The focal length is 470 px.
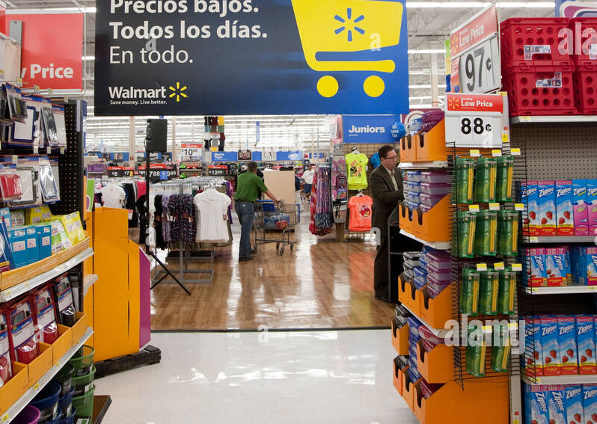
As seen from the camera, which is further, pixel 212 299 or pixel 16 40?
pixel 212 299

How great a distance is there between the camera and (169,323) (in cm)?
532

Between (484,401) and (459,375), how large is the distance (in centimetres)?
24

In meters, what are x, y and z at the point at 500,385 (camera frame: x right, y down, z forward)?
(1.15, 0.99, 2.91)

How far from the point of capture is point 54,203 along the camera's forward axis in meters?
2.94

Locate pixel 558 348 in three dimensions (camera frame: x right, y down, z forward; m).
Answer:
(1.43, 0.75, 2.82)

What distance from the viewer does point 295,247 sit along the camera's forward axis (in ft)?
35.2

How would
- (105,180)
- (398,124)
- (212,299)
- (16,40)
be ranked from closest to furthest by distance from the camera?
1. (16,40)
2. (212,299)
3. (398,124)
4. (105,180)

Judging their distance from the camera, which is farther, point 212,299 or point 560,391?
point 212,299

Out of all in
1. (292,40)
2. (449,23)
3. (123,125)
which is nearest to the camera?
(292,40)

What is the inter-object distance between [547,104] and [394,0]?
110 cm

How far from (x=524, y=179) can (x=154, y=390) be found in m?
3.03

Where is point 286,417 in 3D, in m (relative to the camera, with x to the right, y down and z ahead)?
(-0.09, 1.38, 3.33)

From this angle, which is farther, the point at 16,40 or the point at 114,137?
the point at 114,137

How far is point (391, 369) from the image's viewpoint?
4.21 m

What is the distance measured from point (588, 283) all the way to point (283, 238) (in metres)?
8.40

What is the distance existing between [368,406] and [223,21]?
110 inches

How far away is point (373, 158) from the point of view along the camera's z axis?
8699 millimetres

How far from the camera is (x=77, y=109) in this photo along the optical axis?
2.97 m

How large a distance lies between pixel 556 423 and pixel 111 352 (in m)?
3.25

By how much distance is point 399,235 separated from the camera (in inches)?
232

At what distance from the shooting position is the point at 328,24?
7.59 ft

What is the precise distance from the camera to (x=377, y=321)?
543 cm
